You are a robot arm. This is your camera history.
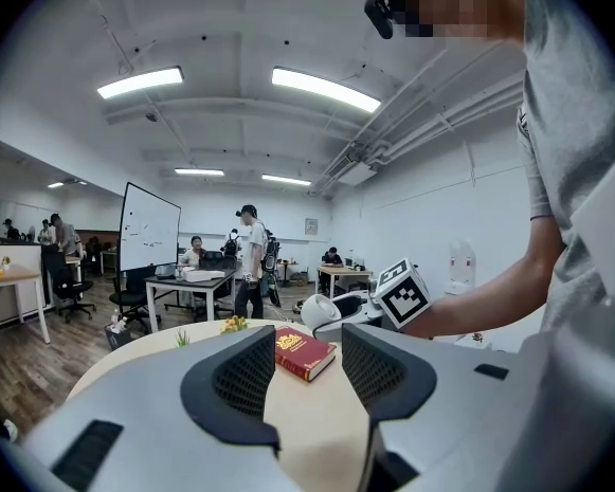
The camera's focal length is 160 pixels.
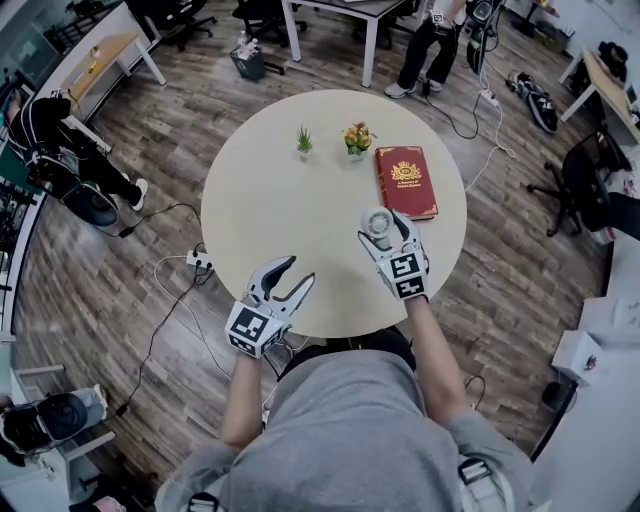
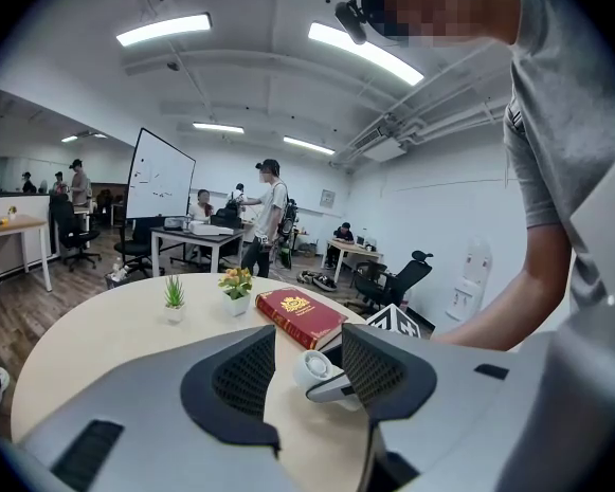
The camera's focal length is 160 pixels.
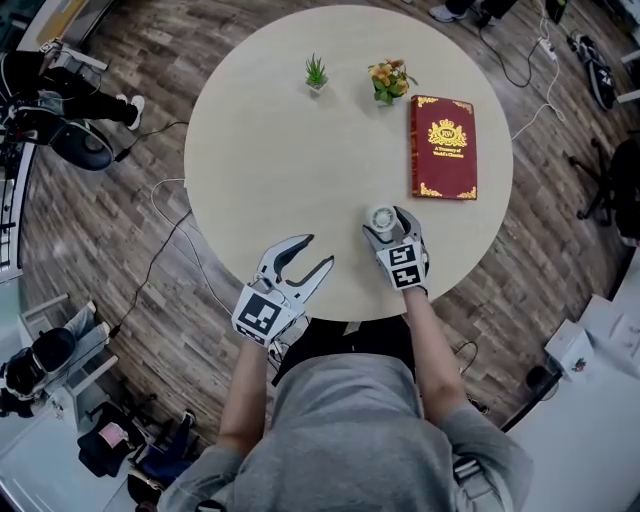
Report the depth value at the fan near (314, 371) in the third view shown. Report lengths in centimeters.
23 cm
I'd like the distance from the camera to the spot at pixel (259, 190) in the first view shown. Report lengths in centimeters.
487 cm
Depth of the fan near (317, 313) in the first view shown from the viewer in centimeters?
26 cm
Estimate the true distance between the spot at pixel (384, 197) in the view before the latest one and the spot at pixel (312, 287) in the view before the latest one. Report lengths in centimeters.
255 cm
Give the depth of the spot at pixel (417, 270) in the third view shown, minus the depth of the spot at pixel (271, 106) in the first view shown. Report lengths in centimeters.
-32 cm
